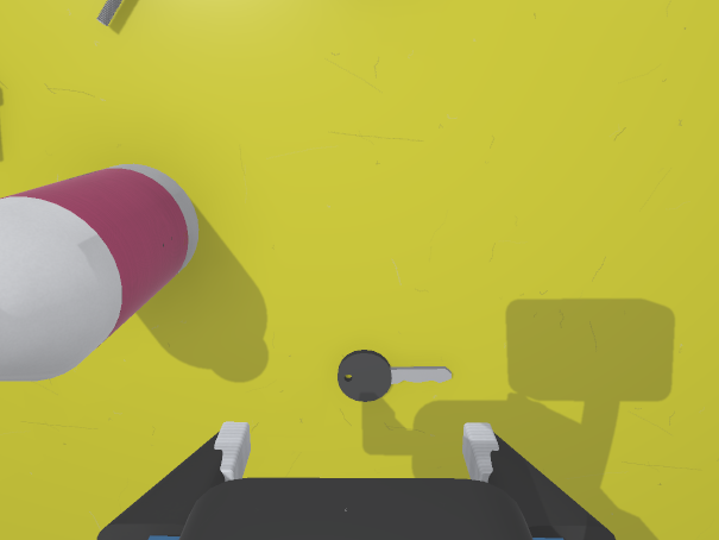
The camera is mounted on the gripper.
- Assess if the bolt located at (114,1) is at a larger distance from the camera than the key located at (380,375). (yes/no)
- no
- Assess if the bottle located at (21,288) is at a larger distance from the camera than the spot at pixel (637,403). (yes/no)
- no
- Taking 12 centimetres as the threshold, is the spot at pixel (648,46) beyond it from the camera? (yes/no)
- yes
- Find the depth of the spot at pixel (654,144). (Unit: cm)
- 23.6 centimetres
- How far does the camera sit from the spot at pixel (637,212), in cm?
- 24.6 centimetres
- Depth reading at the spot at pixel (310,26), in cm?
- 22.6 centimetres
